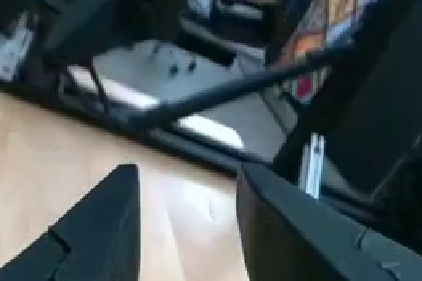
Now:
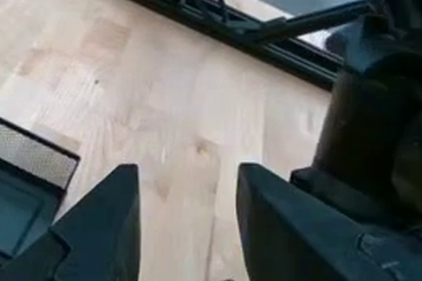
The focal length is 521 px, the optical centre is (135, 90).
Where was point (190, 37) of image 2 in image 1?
[73, 129]
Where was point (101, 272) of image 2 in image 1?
on the gripper
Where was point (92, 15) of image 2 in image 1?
out of view
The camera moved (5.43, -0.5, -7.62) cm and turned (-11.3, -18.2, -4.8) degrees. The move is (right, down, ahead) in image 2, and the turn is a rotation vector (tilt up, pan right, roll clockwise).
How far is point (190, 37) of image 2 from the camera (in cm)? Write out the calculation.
Match in image 1: (73, 129)
Lens distortion: small
Corrected for the turn = (73, 129) rotated by (11.3, 18.2, 4.8) degrees = (242, 27)
Shift in x = 242 − 190 = 52 px
Pixels from centre = 242 − 135 = 107 px
Depth = (focal length × move right − pixels from centre × move ahead) / shift = (521 × 5.43 − 107 × (-7.62)) / 52 = (2829.03 − (-815.34)) / 52 = 3644.37 / 52 = 70.1 cm
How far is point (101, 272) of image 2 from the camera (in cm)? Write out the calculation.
Match in image 1: it moves with the camera, so can't triangulate
Depth by eye ≈ 6.4 cm
